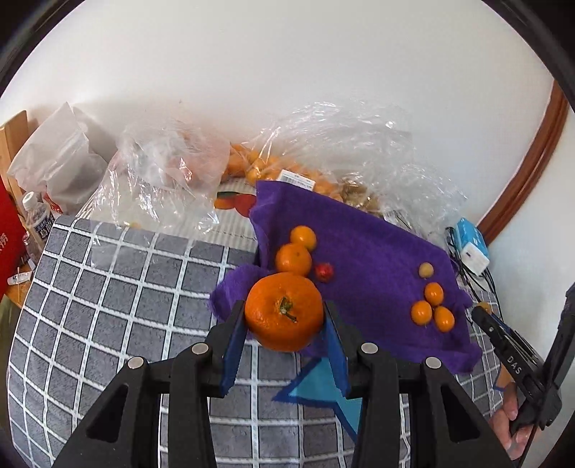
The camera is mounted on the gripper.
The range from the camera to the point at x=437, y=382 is 49 millimeters.
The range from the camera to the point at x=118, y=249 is 197 millimeters.
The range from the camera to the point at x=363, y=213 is 318 millimeters.
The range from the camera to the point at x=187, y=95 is 303 millimeters.
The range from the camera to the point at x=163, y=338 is 168 millimeters.
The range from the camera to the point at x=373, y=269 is 291 millimeters.
